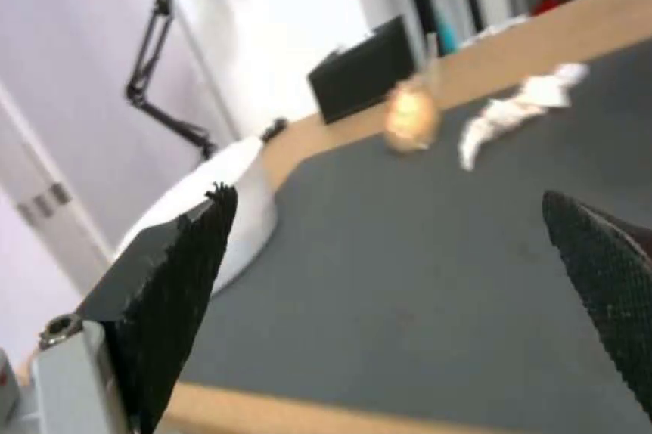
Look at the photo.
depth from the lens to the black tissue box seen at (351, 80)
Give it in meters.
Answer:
0.761 meters.
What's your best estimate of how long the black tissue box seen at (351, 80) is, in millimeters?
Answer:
214 millimeters.
